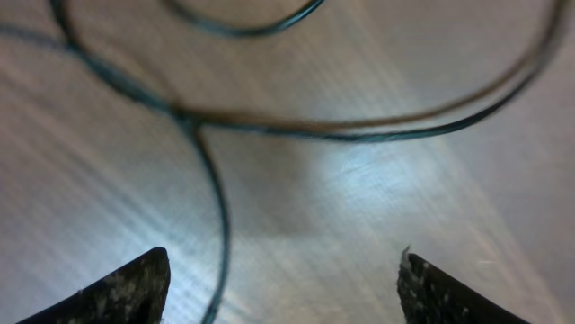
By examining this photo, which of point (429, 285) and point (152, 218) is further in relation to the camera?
point (152, 218)

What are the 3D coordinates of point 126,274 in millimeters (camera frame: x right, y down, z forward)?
(-41, 28, 73)

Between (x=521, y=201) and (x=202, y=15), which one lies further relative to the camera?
(x=521, y=201)

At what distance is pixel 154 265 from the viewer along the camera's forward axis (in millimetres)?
85

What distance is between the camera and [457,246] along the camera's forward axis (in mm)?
196

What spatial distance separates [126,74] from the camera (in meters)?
0.16

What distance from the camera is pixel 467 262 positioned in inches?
7.80

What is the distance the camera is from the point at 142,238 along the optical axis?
178 mm

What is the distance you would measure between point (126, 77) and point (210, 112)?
50 millimetres

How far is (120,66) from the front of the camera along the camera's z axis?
6.37 inches

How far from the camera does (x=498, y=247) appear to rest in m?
0.20

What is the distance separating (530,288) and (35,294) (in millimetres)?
330

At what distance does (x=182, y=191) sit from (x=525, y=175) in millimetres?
221

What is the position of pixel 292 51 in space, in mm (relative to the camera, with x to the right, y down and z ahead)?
(2, -64, 168)

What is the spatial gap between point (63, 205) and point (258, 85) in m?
0.14

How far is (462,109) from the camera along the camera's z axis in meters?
0.18

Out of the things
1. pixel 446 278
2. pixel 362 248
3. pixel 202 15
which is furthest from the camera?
pixel 362 248
